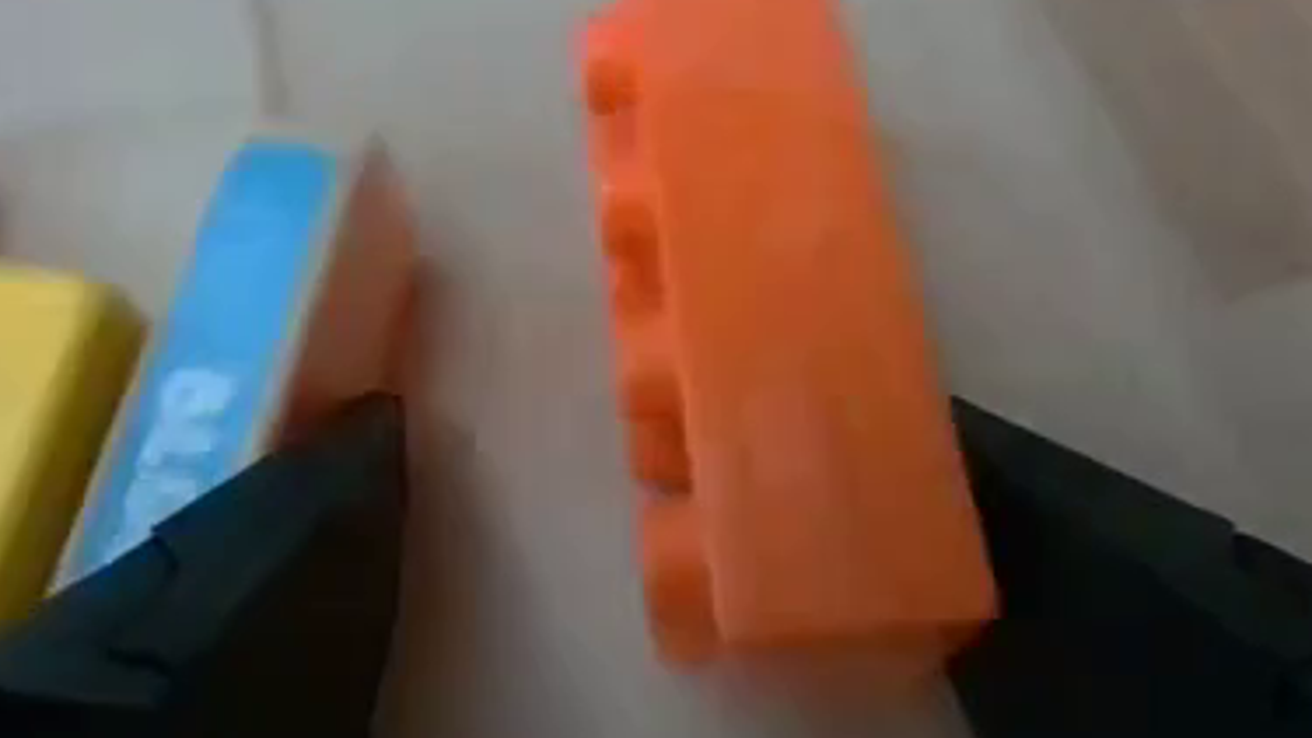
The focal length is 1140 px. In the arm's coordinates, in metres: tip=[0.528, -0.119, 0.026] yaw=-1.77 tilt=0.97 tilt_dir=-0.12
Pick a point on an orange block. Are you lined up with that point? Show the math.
Orange block: pixel (774, 295)
Where the gripper would land, going straight down: (646, 448)
Gap right in the picture ≈ 0.012 m
Gap up in the picture ≈ 0.002 m
Picture right, in the arm's axes = (cos(yaw), sin(yaw)) = (cos(-1.77), sin(-1.77)) = (-0.198, -0.980)
Picture up, in the arm's axes = (-sin(yaw), cos(yaw)) = (0.980, -0.198)
Move = gap right * picture right + gap up * picture up = 0.012 * (-0.198, -0.980) + 0.002 * (0.980, -0.198) = (0.000, -0.012) m
New position = tip + move = (0.528, -0.119) + (0.000, -0.012) = (0.528, -0.131) m
Length of the move = sqrt(0.000^2 + (-0.012)^2) = 0.012 m
Lined up (within 0.02 m)? 0.012 < 0.02, so yes
